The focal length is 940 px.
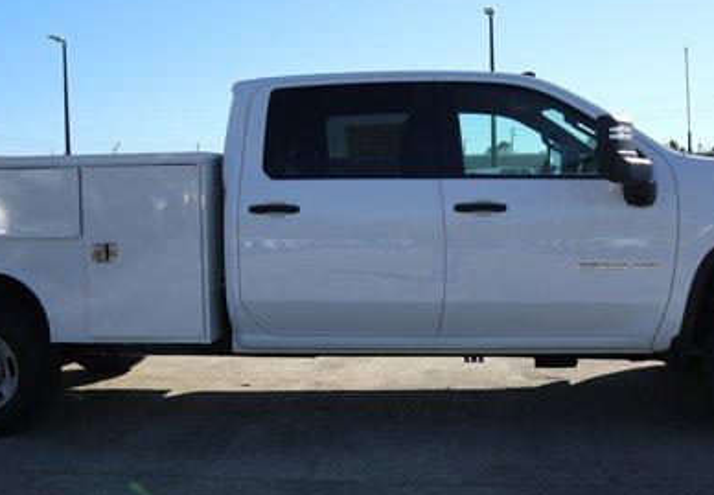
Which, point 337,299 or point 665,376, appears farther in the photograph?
point 665,376

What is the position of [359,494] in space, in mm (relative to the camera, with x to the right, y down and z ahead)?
(14, 1223, 4626)

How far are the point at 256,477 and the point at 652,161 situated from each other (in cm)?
283

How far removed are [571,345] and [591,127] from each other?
1.26 m

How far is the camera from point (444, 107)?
5.50 m

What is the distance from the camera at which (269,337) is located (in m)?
5.61

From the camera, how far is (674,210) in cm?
526

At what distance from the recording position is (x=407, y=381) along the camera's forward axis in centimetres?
714

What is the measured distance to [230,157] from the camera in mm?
5540

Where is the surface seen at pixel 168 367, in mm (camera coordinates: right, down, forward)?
(-1630, 1034, 8087)

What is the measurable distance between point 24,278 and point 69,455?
3.60 ft

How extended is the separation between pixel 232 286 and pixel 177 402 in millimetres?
1586

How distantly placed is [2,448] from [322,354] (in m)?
1.99

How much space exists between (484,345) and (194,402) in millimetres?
2320

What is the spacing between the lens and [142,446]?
5579mm

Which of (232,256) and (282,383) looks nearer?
(232,256)

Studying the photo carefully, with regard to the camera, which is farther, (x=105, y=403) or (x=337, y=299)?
(x=105, y=403)

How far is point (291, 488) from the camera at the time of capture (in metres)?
4.73

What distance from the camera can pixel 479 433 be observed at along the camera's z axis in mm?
5662

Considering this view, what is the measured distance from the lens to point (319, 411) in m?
6.29

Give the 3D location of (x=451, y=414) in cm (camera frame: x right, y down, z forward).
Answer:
(62, 110, 613)
